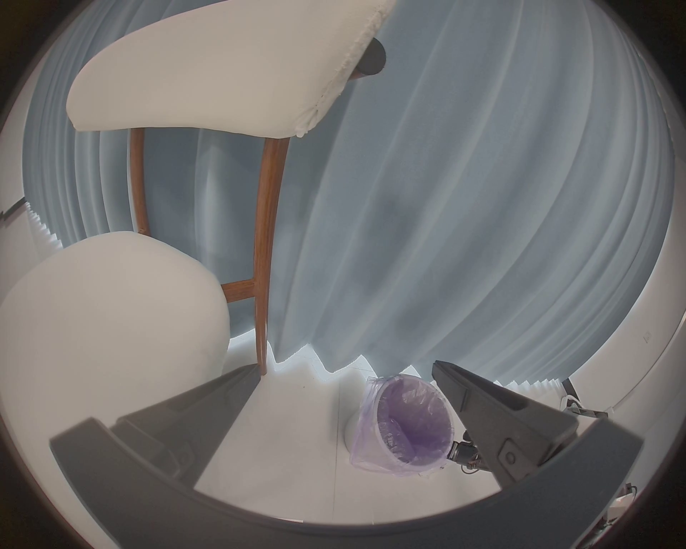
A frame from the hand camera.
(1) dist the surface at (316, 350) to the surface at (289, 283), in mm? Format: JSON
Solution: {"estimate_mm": 340}
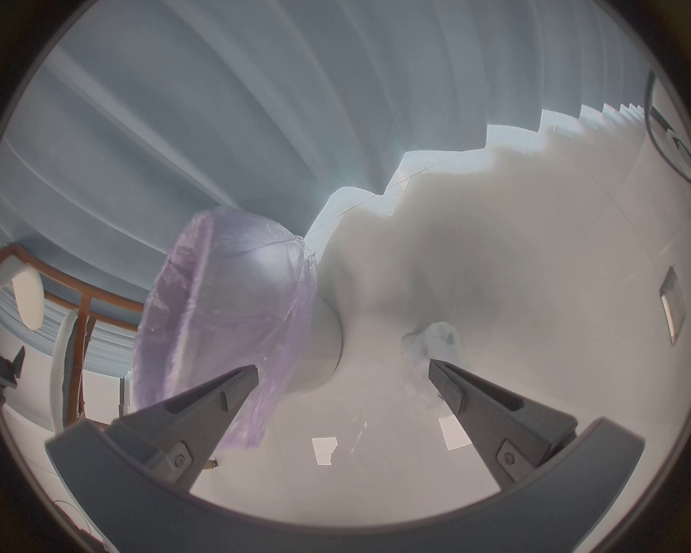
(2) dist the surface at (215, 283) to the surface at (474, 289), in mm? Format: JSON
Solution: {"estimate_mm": 307}
